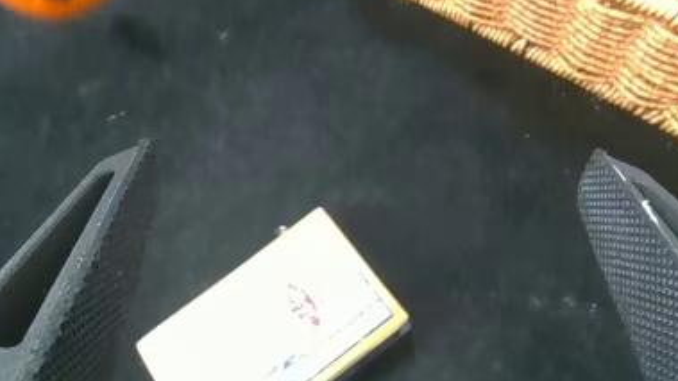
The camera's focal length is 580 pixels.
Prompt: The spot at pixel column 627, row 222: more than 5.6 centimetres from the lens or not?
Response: yep

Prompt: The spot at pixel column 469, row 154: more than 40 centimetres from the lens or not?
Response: nope

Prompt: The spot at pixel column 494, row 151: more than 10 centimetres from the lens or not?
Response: yep

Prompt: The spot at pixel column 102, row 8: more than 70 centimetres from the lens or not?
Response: nope

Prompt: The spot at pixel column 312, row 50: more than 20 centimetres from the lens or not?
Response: yep

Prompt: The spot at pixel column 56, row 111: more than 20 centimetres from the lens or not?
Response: yep

